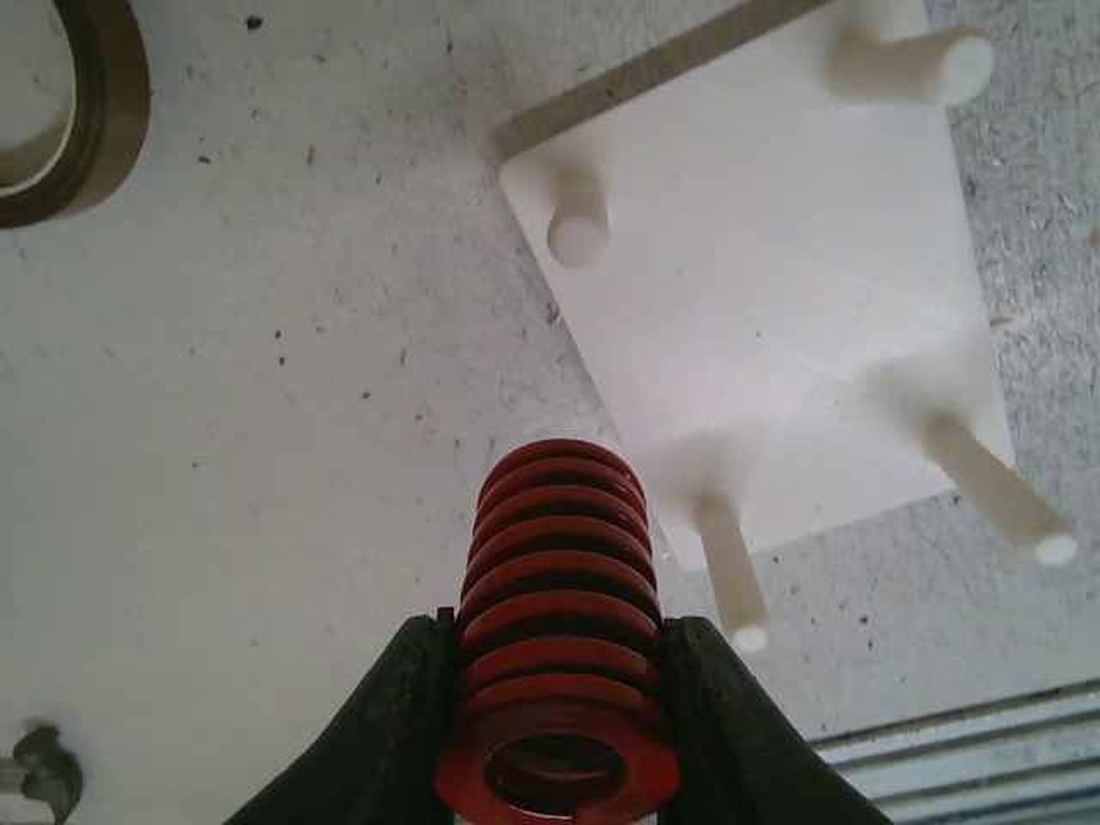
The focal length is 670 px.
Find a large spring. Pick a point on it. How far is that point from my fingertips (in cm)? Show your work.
Where the fingertips would meet: pixel (565, 656), depth: about 9.5 cm
Large spring: pixel (559, 729), depth: about 7.4 cm
Forward = object depth - fingertip depth = 7.4 - 9.5 = -2.1 cm
Right of the fingertips: about -0.1 cm
Down from the fingertips: about 0.1 cm
Distance = sqrt(forward^2 + right^2 + down^2) = sqrt((-2.1)^2 + (-0.1)^2 + 0.1^2) = 2.1 cm
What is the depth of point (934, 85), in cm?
12.7
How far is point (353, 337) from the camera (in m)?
0.233
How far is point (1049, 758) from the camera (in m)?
0.304
